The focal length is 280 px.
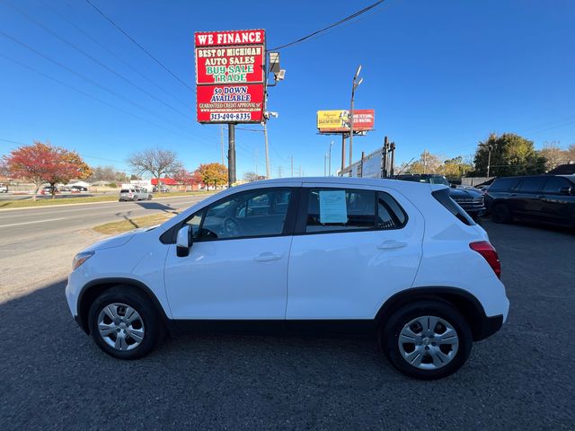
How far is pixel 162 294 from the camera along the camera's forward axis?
101 inches

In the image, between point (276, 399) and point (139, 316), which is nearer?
point (276, 399)

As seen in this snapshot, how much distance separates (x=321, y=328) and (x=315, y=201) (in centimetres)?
112

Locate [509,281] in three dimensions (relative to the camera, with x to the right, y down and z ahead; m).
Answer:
(3.75, 1.11, 4.77)

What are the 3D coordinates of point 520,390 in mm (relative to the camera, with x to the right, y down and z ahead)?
(1915, 1435, 2324)

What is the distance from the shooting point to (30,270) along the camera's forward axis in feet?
18.9

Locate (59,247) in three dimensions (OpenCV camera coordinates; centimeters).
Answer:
(-645, 90, 801)

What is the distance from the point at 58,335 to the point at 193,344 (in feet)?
5.34

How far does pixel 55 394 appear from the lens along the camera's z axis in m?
2.32

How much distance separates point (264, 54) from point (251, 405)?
1142 centimetres

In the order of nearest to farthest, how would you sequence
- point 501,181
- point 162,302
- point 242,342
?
point 162,302
point 242,342
point 501,181

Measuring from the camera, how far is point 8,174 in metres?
36.0

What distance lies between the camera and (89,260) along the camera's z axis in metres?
2.69

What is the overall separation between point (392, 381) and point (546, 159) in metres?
64.6

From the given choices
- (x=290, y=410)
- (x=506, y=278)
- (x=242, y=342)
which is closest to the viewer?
(x=290, y=410)

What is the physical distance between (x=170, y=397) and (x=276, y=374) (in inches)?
34.7

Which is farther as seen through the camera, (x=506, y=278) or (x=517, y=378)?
(x=506, y=278)

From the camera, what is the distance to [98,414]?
2.12m

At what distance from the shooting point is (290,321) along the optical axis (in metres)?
2.50

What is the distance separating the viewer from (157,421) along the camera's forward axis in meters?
2.05

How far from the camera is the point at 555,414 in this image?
6.80ft

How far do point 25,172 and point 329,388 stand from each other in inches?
1619

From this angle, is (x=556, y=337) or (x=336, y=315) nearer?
(x=336, y=315)
